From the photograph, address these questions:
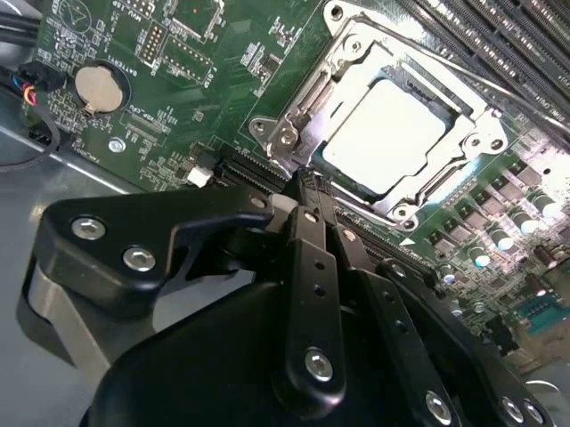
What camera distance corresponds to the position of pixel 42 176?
0.509ft

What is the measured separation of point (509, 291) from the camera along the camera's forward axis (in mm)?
212

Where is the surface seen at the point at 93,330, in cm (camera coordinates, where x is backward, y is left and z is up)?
(-6.4, 3.5, -2.2)

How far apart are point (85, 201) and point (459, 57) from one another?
0.469ft

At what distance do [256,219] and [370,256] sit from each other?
0.375 feet

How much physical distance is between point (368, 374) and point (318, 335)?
0.016 metres

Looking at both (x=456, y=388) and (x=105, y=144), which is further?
(x=105, y=144)

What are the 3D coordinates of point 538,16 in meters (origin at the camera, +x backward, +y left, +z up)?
(-0.130, -0.095, 0.073)

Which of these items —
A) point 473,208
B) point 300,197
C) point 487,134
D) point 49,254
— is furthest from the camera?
point 473,208

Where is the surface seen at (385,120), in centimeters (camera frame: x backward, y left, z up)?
(-14.9, -4.3, 3.9)

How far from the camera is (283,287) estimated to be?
0.278ft

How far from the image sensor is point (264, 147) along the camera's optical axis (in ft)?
0.542

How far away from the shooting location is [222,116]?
16.0 centimetres

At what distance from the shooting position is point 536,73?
14.2cm

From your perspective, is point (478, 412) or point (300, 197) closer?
point (478, 412)

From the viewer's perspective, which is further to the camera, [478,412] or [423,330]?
[423,330]

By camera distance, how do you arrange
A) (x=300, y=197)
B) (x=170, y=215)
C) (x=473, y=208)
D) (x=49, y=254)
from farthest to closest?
(x=473, y=208) → (x=300, y=197) → (x=170, y=215) → (x=49, y=254)

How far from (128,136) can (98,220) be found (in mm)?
106

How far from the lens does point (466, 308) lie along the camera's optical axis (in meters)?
0.223

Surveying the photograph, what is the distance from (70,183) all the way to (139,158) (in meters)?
0.032

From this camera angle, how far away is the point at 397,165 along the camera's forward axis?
162 millimetres

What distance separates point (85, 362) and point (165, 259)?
2.3 cm

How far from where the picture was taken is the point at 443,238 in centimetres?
18.5
